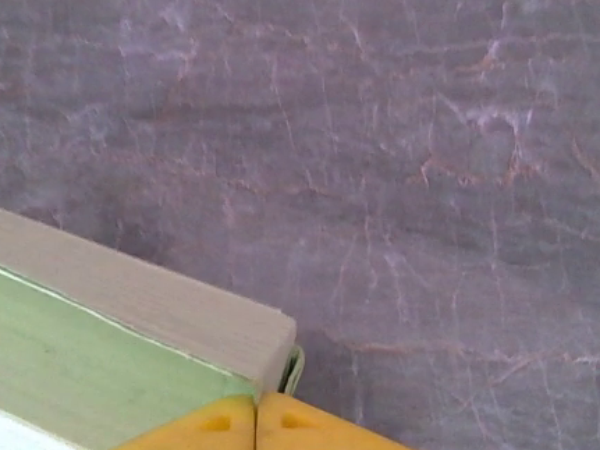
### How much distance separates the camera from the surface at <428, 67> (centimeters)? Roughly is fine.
Close to 22 cm.

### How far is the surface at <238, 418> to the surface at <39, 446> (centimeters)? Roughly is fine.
It comes to 5 cm.

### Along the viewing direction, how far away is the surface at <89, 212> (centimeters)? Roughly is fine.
Around 21 cm.

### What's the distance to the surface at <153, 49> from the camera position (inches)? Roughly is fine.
9 in.

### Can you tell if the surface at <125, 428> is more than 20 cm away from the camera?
no

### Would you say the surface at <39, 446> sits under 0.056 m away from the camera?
no

